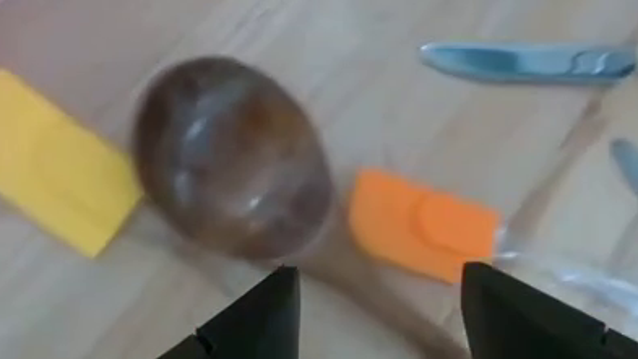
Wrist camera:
Which object, the spot at [245, 229] or the orange spatula near [421, 218], has more distance to the camera? the orange spatula near [421, 218]
I want to know how far the orange spatula near [421, 218] is from the yellow spatula near [39, 161]. 13.2 cm
What is the distance between the brown spoon near [234, 153] and the spot at [445, 306], measured point to point? 10.3 cm
How far is the spot at [221, 250] from the spot at [153, 273]? 2.6 cm
